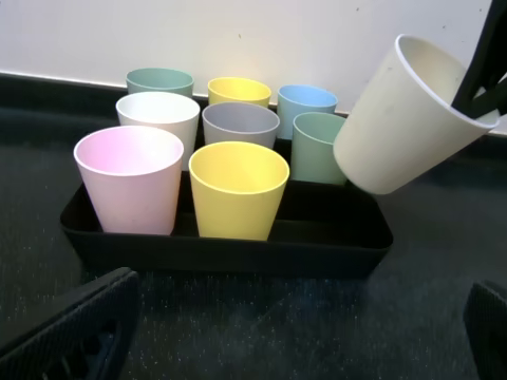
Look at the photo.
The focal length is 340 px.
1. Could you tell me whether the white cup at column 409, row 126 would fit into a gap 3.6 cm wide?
No.
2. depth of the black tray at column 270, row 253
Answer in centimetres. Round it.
The camera is 27 cm from the black tray at column 270, row 253.
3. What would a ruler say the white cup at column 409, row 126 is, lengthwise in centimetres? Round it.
It measures roughly 10 cm.
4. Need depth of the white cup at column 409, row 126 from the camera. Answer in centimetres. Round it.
The depth is 19 cm.
